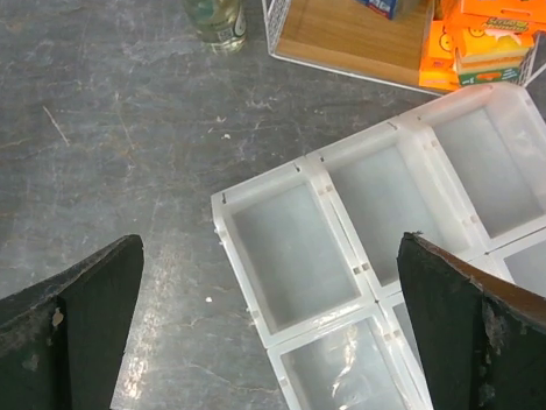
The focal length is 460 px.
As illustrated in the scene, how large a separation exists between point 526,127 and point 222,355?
42.5cm

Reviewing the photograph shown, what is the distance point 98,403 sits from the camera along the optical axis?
11.5cm

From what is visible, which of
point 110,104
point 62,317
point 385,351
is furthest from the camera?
point 110,104

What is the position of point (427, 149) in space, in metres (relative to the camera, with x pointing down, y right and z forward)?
(-0.058, 0.163, 0.476)

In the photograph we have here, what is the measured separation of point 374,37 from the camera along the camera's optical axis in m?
0.574

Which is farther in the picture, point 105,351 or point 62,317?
point 105,351

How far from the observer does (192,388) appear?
0.530 meters

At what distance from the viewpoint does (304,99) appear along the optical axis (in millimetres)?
580

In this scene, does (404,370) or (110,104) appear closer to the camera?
(404,370)

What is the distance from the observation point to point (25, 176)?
592 millimetres

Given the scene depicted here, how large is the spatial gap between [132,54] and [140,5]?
0.075 m

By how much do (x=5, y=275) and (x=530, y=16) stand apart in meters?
0.656

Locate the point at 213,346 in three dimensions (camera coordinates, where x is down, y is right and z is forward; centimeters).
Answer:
(16.5, -6.9, 53.6)

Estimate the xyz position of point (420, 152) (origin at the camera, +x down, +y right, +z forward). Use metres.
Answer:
(-0.056, 0.156, 0.478)

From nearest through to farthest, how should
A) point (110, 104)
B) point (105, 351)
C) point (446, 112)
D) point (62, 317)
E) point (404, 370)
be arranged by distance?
1. point (62, 317)
2. point (105, 351)
3. point (404, 370)
4. point (446, 112)
5. point (110, 104)

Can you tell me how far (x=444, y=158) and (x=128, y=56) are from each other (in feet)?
1.403

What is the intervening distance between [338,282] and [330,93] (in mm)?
237

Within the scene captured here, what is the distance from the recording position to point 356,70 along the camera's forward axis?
57.2 centimetres

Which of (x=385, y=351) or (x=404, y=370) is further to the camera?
(x=385, y=351)

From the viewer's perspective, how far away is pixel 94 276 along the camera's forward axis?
11.3 cm

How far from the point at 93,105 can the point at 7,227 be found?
192mm

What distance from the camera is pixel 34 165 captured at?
0.593 meters

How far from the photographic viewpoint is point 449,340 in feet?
0.359
